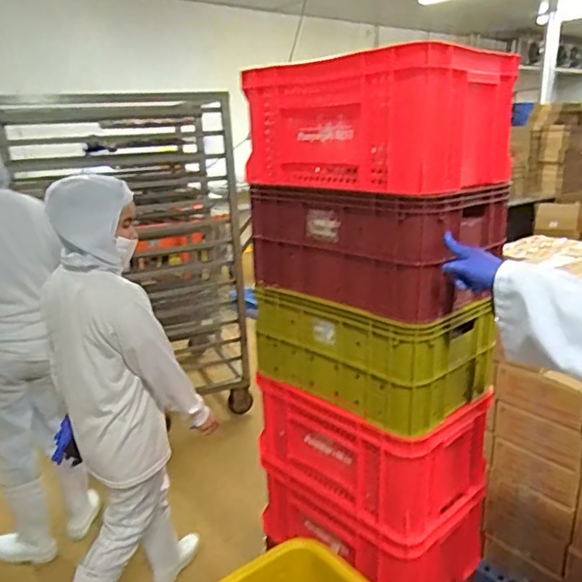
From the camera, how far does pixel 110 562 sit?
1.586 meters

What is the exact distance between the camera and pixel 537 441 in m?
1.526

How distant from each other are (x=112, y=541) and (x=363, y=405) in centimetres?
96.6

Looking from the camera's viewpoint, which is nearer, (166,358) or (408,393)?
(408,393)

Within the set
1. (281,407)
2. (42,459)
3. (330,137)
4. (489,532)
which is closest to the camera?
(330,137)

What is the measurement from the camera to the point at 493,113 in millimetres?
1030

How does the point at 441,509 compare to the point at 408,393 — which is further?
the point at 441,509

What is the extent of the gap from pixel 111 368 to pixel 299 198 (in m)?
0.740

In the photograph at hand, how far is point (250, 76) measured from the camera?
3.906ft

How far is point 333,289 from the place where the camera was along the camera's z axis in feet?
3.768

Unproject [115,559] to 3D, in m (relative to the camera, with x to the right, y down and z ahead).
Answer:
(-0.530, 0.810, 1.607)

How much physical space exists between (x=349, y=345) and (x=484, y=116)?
52.6 cm

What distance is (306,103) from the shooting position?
1.103 metres

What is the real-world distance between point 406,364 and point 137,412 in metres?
0.824

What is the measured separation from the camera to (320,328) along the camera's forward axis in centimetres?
118.1

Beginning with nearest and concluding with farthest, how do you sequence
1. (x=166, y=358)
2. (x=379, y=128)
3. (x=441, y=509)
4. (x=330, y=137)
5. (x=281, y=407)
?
1. (x=379, y=128)
2. (x=330, y=137)
3. (x=441, y=509)
4. (x=281, y=407)
5. (x=166, y=358)

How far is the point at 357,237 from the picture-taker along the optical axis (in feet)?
3.488

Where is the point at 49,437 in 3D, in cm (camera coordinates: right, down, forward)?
(-88.4, 53.5, 195.0)

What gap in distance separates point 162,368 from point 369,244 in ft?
2.487

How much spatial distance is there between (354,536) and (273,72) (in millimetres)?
1072

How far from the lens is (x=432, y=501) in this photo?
117.3cm

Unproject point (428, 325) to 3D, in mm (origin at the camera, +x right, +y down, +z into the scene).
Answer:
(264, 66, 1018)
